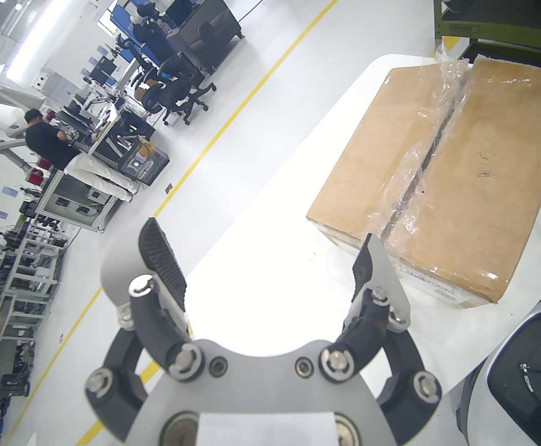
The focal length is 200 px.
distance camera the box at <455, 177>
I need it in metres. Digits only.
0.23
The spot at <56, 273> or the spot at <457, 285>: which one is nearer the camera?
spot at <457, 285>
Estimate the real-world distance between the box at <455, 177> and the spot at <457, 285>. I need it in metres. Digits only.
0.13
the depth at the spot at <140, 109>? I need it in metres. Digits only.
3.84
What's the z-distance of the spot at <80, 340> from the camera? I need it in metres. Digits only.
2.21
